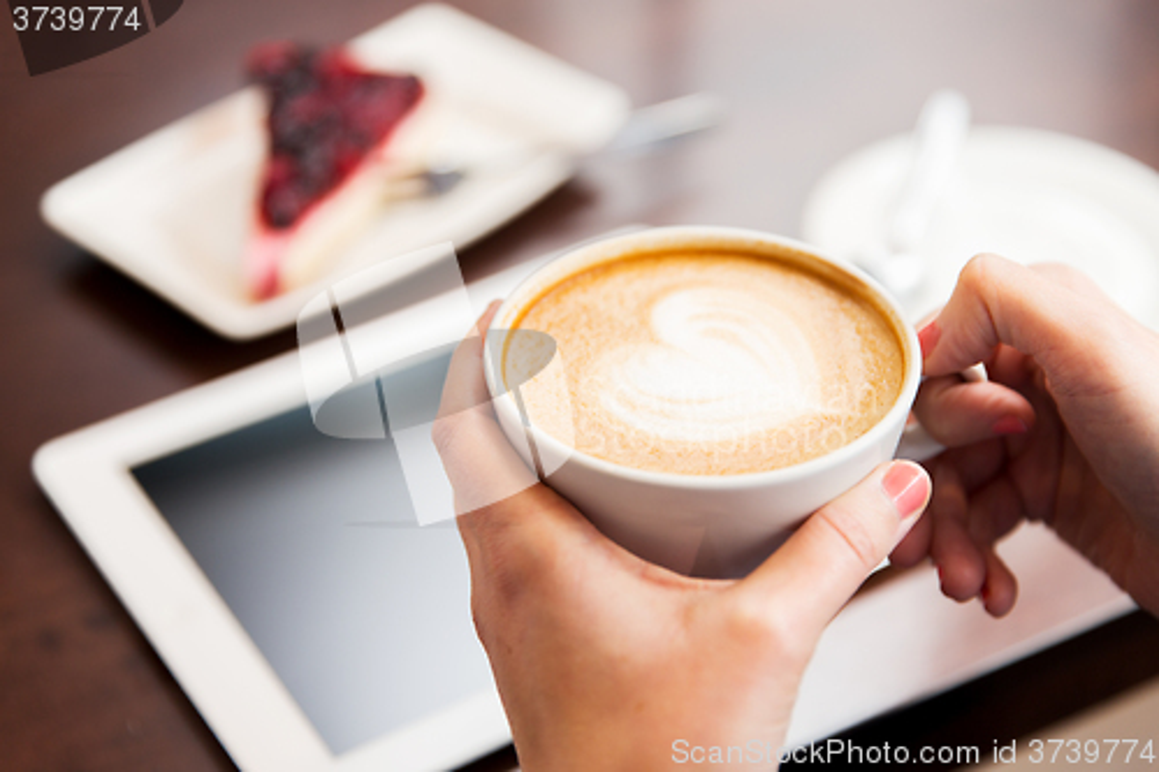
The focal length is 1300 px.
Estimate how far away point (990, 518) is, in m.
0.35
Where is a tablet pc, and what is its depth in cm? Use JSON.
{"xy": [388, 590], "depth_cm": 32.0}
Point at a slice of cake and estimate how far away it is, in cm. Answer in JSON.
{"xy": [321, 156], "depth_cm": 46.4}
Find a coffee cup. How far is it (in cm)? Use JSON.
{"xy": [719, 358], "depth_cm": 28.6}
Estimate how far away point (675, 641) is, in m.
0.25
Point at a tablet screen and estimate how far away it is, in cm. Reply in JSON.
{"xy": [330, 571], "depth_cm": 31.8}
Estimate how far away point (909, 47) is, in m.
0.54
